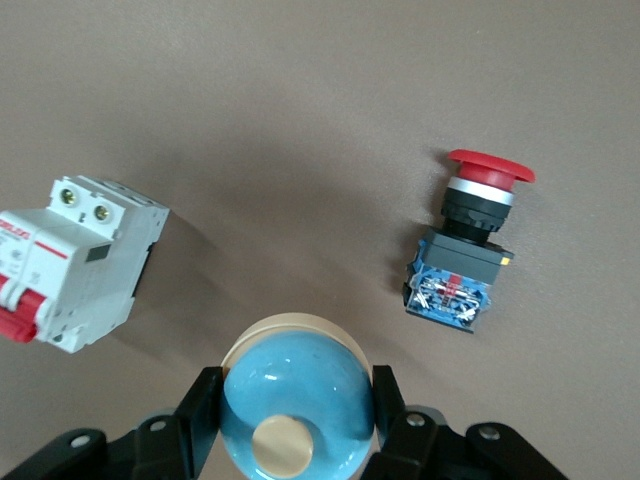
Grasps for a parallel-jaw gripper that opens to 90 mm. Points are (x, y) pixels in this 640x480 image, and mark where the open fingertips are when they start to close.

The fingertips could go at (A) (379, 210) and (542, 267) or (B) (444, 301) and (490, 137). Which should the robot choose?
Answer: A

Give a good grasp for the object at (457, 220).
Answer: [[400, 220], [520, 257]]

